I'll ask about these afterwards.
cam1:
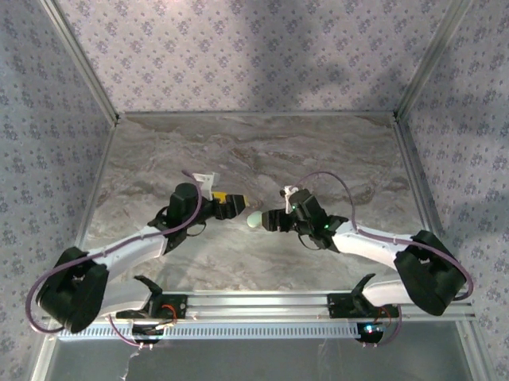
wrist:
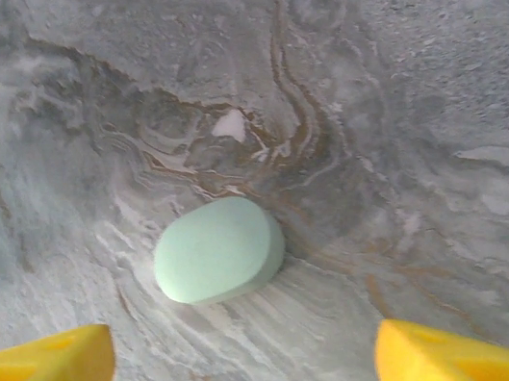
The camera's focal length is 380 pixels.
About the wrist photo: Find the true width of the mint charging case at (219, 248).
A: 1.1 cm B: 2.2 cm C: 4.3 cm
C

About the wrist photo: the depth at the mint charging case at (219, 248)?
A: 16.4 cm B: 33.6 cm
A

